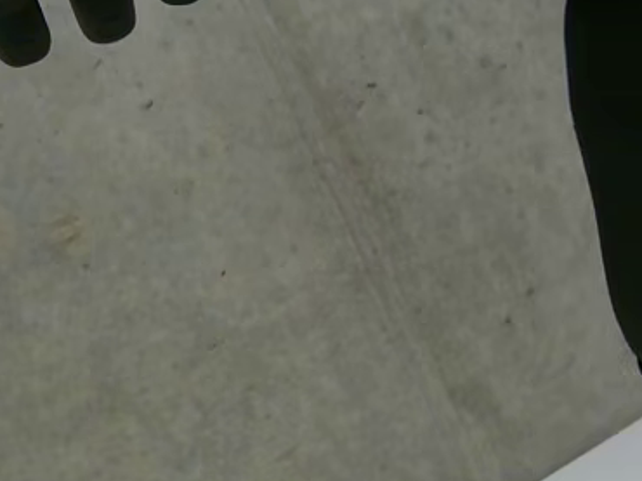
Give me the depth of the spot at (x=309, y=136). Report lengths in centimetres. The depth is 66.3 cm.
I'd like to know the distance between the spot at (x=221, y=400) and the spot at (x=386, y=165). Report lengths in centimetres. Straight line: 27.4 cm.
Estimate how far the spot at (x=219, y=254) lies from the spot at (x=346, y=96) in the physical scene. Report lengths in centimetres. Estimated: 20.1 cm.
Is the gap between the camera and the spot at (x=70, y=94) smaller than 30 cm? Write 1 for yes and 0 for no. 0
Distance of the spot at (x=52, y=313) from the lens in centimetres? The camera is 59.4 cm from the spot at (x=52, y=313).
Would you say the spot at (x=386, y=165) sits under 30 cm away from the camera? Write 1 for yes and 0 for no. 0
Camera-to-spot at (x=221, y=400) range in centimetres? Depth: 61.5 cm.
